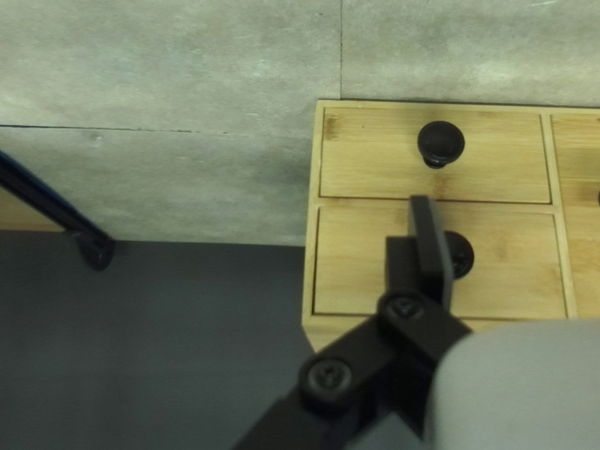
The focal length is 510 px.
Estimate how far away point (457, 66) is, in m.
0.33
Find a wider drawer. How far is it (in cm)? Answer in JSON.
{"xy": [372, 163], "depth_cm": 34.5}
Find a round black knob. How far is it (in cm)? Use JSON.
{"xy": [442, 140], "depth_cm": 32.5}
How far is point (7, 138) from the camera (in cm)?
43.4
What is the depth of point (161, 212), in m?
0.60
